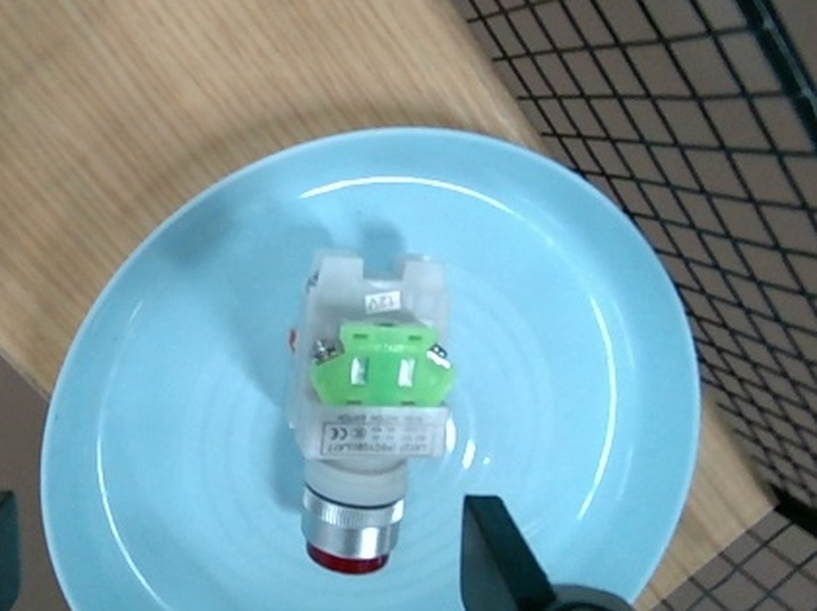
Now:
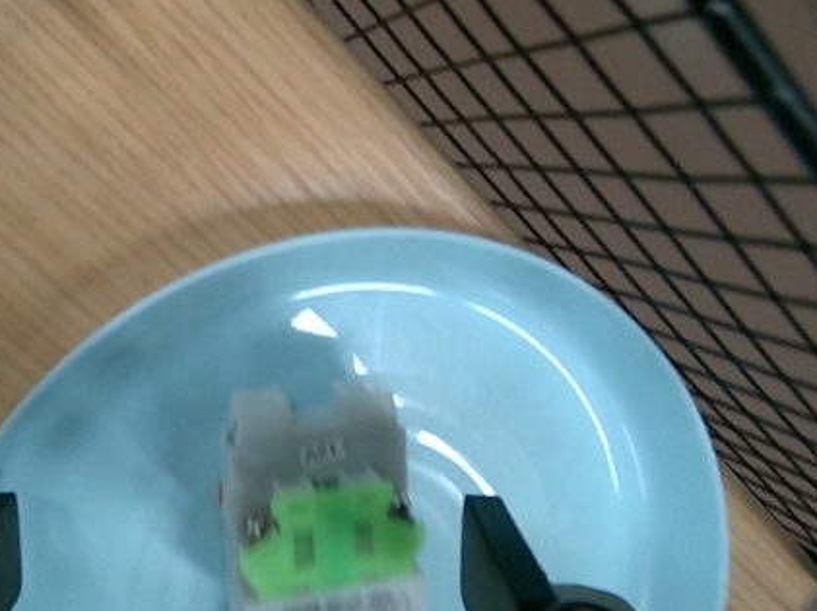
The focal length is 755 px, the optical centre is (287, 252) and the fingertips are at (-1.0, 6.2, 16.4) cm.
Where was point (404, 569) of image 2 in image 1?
[435, 402]
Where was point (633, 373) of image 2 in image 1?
[640, 289]
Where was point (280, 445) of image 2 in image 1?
[351, 291]
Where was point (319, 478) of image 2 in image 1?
[378, 320]
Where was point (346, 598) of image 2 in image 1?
[386, 416]
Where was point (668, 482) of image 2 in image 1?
[655, 393]
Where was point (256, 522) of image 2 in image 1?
[324, 347]
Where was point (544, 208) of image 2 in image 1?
[584, 135]
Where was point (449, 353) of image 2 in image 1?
[490, 250]
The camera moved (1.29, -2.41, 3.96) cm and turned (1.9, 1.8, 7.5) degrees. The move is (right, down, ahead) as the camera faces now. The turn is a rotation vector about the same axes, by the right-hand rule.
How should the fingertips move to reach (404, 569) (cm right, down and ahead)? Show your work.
Match in image 1: (435, 402)
Lens distortion: small
With the camera's turn undone = (435, 402) rotated by (-1.9, -1.8, -7.5) degrees = (431, 408)
Shift in y = 408 - 569 = -161 px
Pixels from centre = 408 - 252 = 156 px
Depth = (focal length × move down - pixels from centre × move ahead) / shift = (755 × (-2.41) - 156 × 3.96) / (-161) = (-1819.55 - 617.76) / (-161) = -2437.31 / (-161) = 15.1 cm
Right of the camera = (x - centre x) × depth / focal length = (404 - 287) × 15.1 / 755 = 2.3 cm
Down from the camera = (y - centre y) × depth / focal length = (569 - 252) × 15.1 / 755 = 6.3 cm
From the fingertips = (right, down, depth) - fingertips = (2.3, 6.3, 15.1) - (-1.0, 6.2, 16.4) = (3.3, 0.1, -1.3) cm
Would the fingertips close on that exact spot? maybe
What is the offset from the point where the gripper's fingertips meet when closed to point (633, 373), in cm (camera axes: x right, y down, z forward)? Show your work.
Match in image 1: (640, 289)
Lens distortion: small
With the camera's turn undone = (640, 289) rotated by (-1.9, -1.8, -7.5) degrees = (615, 269)
Shift in y = 269 - 373 = -104 px
Pixels from centre = 269 - 252 = 17 px
Depth = (focal length × move down - pixels from centre × move ahead) / shift = (755 × (-2.41) - 17 × 3.96) / (-104) = (-1819.55 - 67.32) / (-104) = -1886.87 / (-104) = 18.1 cm
Right of the camera = (x - centre x) × depth / focal length = (633 - 287) × 18.1 / 755 = 8.3 cm
Down from the camera = (y - centre y) × depth / focal length = (373 - 252) × 18.1 / 755 = 2.9 cm
From the fingertips = (right, down, depth) - fingertips = (8.3, 2.9, 18.1) - (-1.0, 6.2, 16.4) = (9.3, -3.3, 1.7) cm
Would the fingertips close on that exact spot? no
